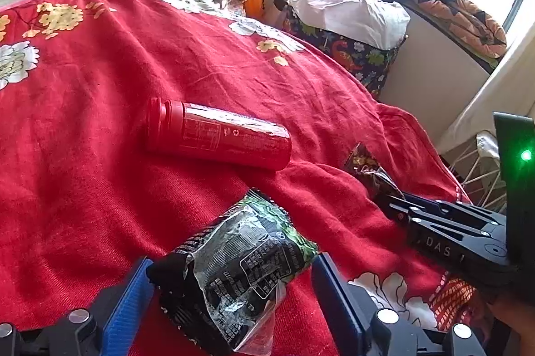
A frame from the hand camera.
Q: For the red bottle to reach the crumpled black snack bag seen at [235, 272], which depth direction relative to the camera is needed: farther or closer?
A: Closer
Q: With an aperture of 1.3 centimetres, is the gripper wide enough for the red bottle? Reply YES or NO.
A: NO
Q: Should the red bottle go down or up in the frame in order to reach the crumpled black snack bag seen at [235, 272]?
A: Down
